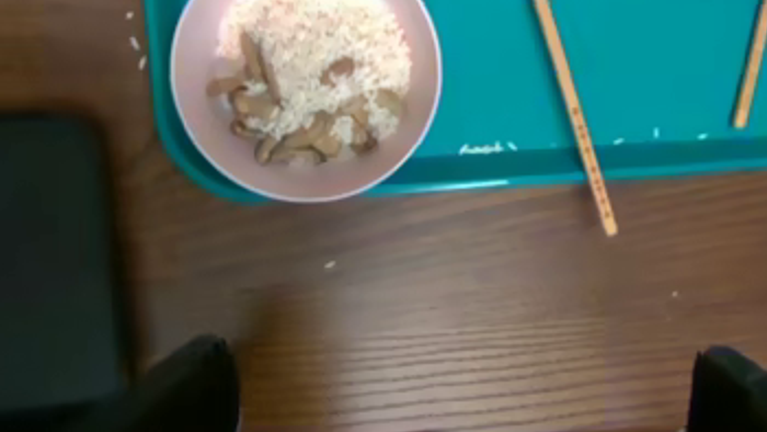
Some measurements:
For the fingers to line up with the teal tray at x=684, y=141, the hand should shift 13 cm to the right.
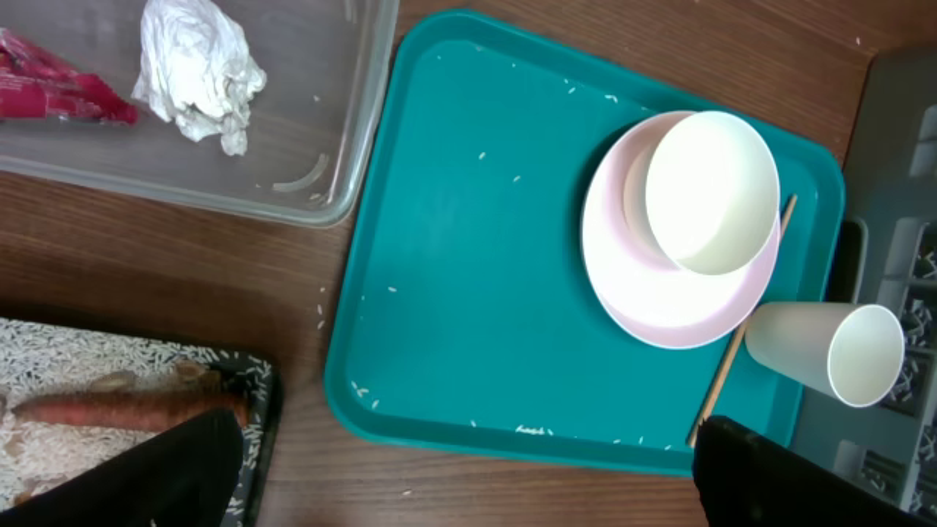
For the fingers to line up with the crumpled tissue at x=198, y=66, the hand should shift 15 cm to the left.
